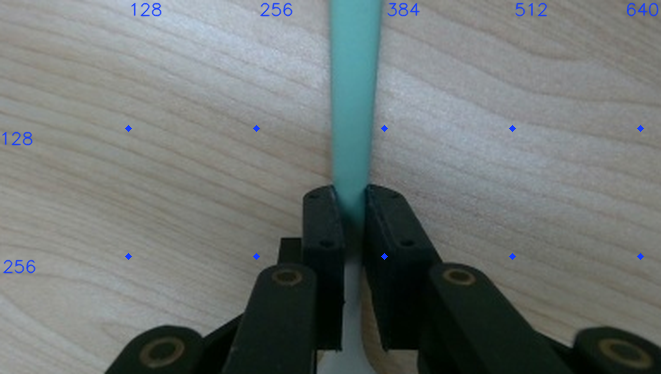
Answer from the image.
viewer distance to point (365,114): 0.091 m.
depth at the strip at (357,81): 0.085 m.
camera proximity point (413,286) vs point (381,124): Point (413,286).
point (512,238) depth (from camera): 0.114 m.
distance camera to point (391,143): 0.111 m.
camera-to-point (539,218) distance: 0.113 m.
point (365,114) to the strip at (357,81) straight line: 0.009 m.
